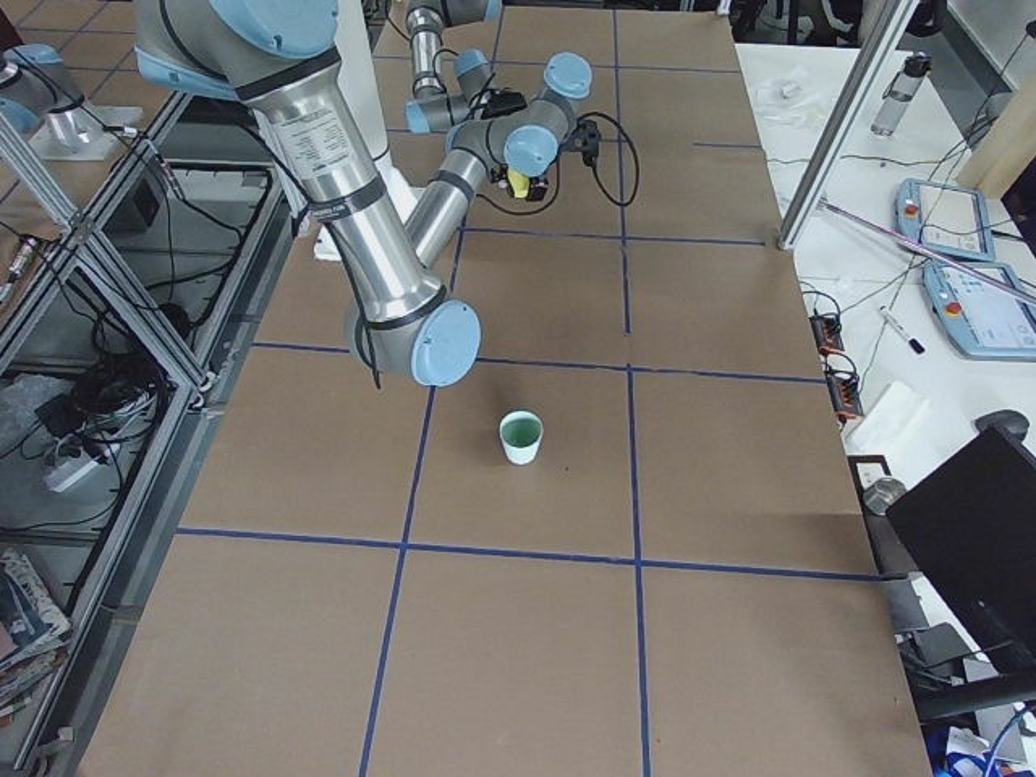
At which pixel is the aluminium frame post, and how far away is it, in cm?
(889, 28), 101.6 cm
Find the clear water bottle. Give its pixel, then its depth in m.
(904, 86), 1.810 m
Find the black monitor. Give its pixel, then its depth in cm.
(965, 531), 84.1 cm
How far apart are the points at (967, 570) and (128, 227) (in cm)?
294.6
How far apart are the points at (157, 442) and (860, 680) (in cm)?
200.5
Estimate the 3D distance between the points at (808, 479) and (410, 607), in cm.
74.2
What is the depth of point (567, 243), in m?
1.46
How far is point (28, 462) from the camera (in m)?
1.92
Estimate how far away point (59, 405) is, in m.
1.99
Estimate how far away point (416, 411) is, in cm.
117.9
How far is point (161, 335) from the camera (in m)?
1.91
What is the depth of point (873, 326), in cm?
144.2
